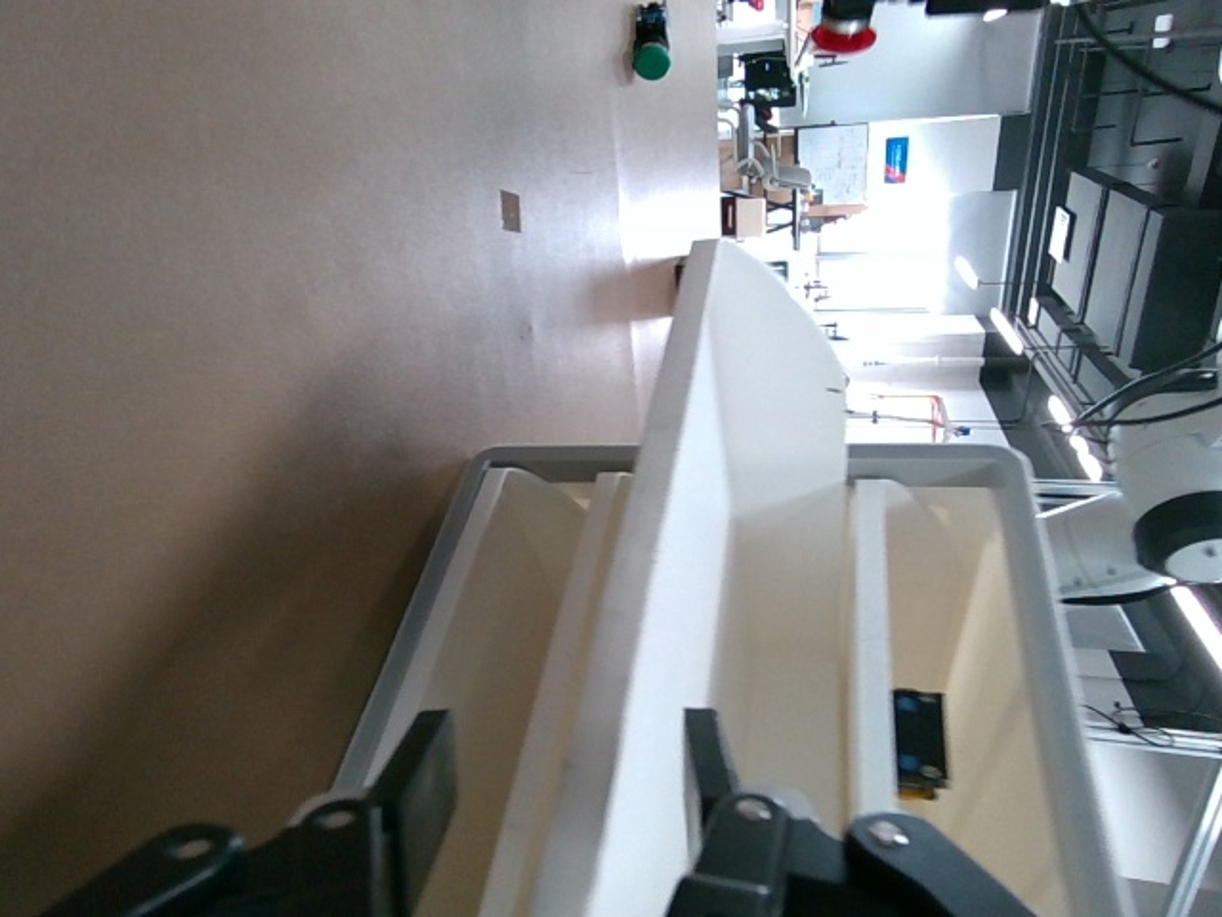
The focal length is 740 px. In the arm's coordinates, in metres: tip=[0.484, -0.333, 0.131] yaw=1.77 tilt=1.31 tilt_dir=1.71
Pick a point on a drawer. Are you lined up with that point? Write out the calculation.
Drawer: pixel (764, 574)
Where the gripper would land if it went straight down: (570, 746)
Error right in the image ≈ 0.218 m
Error up in the image ≈ -0.022 m (as if seen from straight overhead; perspective puts the point's pixel above the landing spot)
Image right, in the arm's axes = (cos(yaw), sin(yaw)) = (cos(1.77), sin(1.77)) = (-0.198, 0.980)
Image up, in the arm's axes = (-sin(yaw), cos(yaw)) = (-0.980, -0.198)
Move = error right × image right + error up × image up = 0.218 × (-0.198, 0.980) + (-0.022) × (-0.980, -0.198) = (-0.022, 0.218) m
Target = tip + move = (0.484, -0.333) + (-0.022, 0.218) = (0.462, -0.115) m
Distance to move = √((-0.022)² + 0.218²) = 0.219 m
Lined up (within 0.02 m)? 0.219 ≥ 0.02, so no
